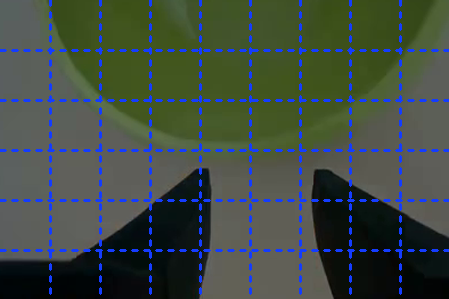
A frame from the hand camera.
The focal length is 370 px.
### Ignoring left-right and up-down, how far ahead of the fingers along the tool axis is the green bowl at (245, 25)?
5 inches

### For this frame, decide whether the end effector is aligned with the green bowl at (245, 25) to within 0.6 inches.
no

